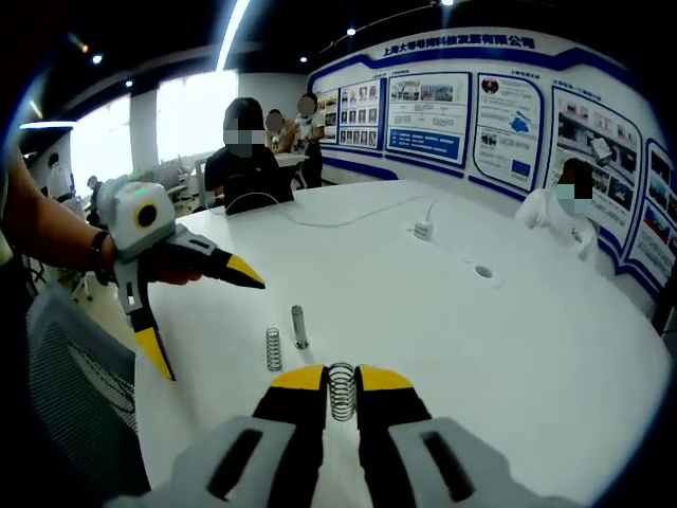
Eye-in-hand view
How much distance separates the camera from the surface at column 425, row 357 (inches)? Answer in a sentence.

The depth is 9.1 in.

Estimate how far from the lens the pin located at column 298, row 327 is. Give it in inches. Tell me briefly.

Depth: 8.7 in.

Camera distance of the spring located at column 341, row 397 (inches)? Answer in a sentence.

The camera is 4.7 in from the spring located at column 341, row 397.

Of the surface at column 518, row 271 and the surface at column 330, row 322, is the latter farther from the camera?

No.

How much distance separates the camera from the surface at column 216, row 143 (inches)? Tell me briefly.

Around 134.1 in.

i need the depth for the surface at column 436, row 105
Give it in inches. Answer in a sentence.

The depth is 72.2 in.

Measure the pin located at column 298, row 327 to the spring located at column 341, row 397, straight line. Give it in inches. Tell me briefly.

approx 4.5 in

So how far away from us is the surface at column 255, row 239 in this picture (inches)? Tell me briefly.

Roughly 18.3 in from the viewpoint.

